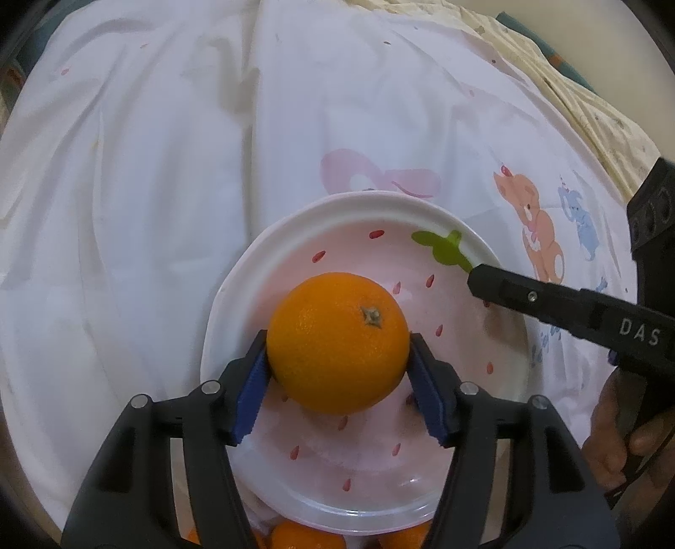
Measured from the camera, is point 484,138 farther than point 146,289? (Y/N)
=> Y
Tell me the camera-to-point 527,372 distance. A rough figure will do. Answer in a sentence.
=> Measured from the camera, point 527,372 is 14 centimetres away.
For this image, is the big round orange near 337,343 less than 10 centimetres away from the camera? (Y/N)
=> Y
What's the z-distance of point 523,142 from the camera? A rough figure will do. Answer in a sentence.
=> Point 523,142 lies at roughly 26 centimetres from the camera.
